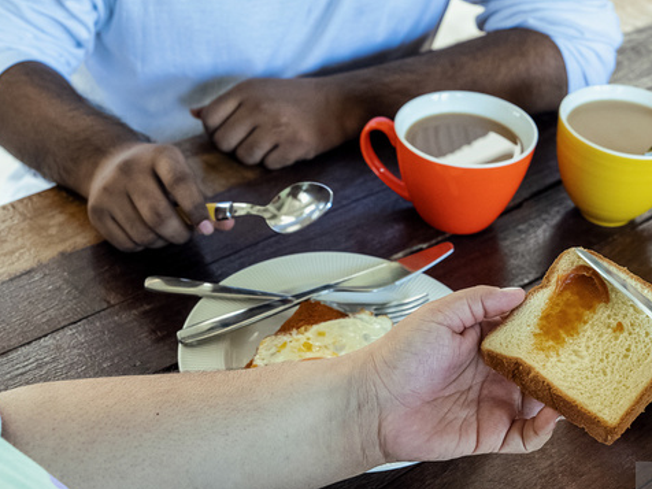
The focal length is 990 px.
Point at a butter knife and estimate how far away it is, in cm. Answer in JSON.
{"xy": [341, 284], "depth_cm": 70.0}
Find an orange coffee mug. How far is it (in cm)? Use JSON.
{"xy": [455, 156], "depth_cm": 77.0}
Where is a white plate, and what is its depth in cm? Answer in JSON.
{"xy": [286, 284], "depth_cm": 70.2}
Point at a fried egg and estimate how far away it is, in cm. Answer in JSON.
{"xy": [322, 339], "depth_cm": 66.1}
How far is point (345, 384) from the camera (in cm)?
61.8
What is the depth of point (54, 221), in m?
0.762
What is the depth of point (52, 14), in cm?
85.2
